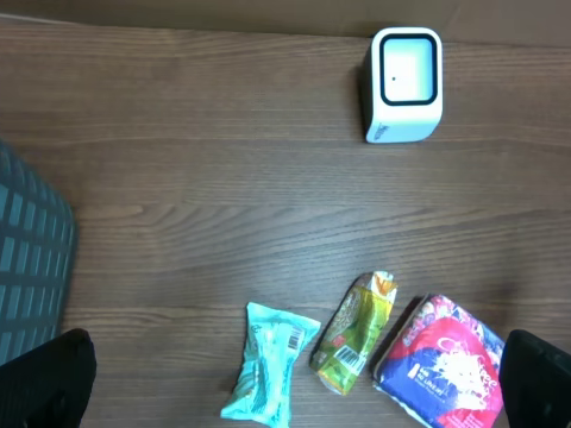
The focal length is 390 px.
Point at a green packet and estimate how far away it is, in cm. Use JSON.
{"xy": [358, 321], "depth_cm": 42.3}
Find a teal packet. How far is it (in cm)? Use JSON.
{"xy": [282, 332], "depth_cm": 43.1}
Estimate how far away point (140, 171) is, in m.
0.487
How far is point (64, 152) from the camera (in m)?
0.484
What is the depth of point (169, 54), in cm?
52.7
